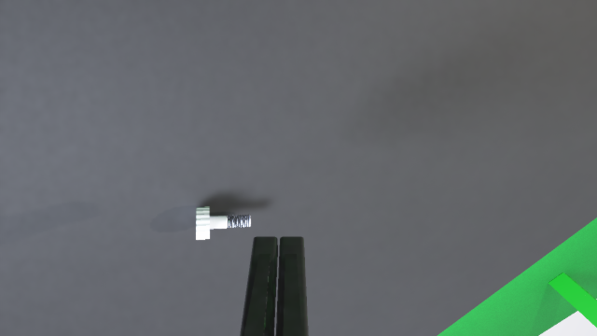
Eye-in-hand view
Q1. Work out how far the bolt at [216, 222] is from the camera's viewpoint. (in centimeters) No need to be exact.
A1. 17 centimeters

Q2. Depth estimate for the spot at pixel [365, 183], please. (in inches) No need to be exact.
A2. 8 inches

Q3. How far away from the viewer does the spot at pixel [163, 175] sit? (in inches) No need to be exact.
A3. 6 inches

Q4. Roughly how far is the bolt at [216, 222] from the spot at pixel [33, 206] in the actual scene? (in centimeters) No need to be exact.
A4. 9 centimeters

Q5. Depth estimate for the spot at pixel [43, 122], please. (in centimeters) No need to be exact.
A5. 13 centimeters

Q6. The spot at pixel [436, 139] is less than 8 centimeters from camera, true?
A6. no

